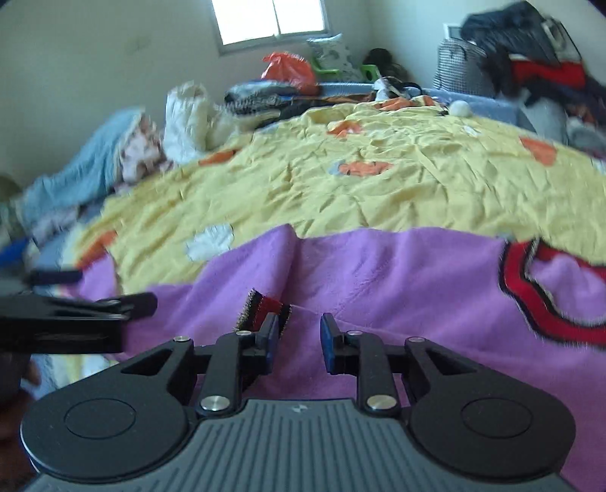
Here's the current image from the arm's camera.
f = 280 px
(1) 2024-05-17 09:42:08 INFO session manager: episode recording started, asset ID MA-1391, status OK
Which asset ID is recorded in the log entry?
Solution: MA-1391
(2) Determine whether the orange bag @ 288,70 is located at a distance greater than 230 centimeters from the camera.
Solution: no
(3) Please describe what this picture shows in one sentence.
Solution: The picture shows a black gripper in front of a purple garment with red and black trim, spread on a yellow quilt in a room with assorted fabrics and bags in the background.
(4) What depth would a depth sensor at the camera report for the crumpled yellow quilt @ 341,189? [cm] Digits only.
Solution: 34.8
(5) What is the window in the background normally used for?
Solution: It is normally used to let light and air into a room.
